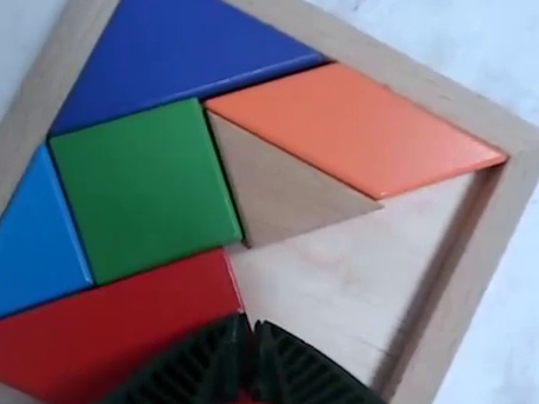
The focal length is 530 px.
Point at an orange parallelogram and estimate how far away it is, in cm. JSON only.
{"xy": [351, 128], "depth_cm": 14.2}
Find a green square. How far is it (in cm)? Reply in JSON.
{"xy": [145, 186], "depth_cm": 13.6}
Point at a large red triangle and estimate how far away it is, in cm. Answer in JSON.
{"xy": [93, 336], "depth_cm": 13.4}
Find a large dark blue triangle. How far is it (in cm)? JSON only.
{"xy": [175, 46], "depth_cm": 13.9}
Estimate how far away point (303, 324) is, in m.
0.146
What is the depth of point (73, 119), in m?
0.136
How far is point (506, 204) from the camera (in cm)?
14.4
